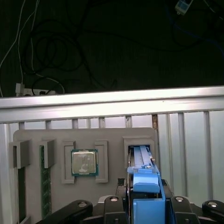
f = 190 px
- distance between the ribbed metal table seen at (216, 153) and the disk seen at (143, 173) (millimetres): 193
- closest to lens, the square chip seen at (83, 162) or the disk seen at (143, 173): disk
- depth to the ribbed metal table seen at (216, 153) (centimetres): 28.7
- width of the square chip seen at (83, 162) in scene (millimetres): 36
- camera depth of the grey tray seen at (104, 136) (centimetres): 27.1
